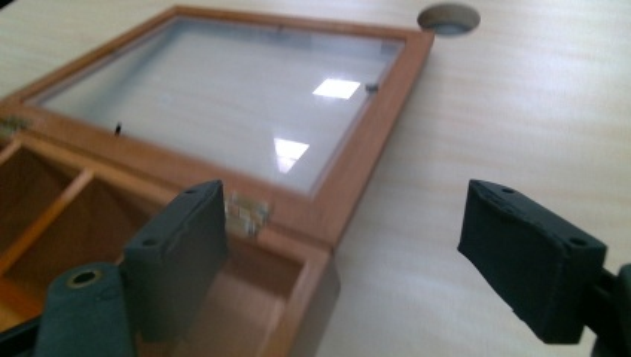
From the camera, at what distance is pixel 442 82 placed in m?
0.231

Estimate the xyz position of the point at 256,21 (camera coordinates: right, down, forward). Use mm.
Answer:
(-55, -148, 304)

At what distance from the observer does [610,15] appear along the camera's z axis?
0.243m

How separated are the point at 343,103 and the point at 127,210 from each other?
15.4 cm

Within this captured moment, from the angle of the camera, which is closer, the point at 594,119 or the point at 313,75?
the point at 594,119

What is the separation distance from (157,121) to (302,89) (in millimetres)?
118

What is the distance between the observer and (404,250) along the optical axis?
6.67 inches

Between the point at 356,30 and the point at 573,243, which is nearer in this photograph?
the point at 573,243

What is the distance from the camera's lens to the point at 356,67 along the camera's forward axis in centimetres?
25.4

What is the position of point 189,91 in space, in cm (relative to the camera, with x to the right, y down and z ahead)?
(-10.4, -7.2, 26.9)

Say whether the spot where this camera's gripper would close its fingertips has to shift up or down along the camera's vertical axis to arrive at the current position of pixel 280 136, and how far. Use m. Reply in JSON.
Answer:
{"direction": "up", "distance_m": 0.036}

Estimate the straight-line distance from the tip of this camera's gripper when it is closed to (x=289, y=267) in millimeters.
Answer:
41

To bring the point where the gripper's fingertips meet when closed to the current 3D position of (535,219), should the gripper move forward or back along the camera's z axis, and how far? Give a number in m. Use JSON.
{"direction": "back", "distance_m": 0.042}

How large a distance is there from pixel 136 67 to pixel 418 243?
0.293m

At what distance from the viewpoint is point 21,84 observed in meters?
0.316

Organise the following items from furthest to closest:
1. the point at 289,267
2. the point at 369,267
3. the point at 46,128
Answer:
the point at 46,128
the point at 369,267
the point at 289,267

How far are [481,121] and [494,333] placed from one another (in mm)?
127

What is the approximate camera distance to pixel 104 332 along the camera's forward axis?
0.049 m

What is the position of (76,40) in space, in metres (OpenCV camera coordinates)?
(-0.259, -0.149, 0.349)

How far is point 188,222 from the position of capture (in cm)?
7.4

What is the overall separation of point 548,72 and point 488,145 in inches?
3.18

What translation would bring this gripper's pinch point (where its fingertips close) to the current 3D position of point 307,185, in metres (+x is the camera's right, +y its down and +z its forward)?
(-0.014, -0.002, 0.088)

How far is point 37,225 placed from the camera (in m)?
0.147

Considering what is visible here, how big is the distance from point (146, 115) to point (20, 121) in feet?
0.259

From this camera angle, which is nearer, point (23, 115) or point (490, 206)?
point (490, 206)

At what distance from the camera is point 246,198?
0.142 m

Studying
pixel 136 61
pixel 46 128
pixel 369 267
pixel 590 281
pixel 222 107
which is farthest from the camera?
pixel 136 61
